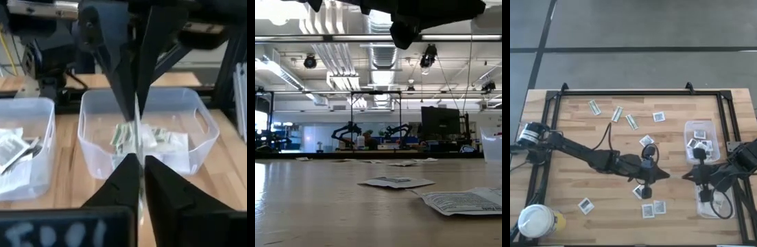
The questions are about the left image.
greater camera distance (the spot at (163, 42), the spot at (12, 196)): the spot at (12, 196)
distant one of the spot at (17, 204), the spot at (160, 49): the spot at (17, 204)
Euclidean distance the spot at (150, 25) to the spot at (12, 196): 28.1 centimeters
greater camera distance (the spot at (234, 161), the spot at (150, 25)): the spot at (234, 161)
